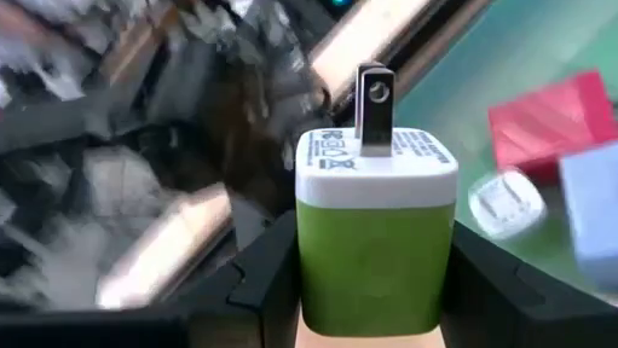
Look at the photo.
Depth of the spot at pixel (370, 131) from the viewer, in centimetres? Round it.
Roughly 8 cm from the viewpoint.
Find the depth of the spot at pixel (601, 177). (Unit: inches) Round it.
Approximately 6 in.
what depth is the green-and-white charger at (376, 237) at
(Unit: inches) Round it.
The camera is 3 in from the green-and-white charger at (376, 237).
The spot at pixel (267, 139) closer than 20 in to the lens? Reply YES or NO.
YES
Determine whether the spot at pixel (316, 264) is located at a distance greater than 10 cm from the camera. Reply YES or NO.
NO
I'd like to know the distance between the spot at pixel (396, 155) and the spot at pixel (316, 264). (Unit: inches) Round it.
Estimated: 1 in.
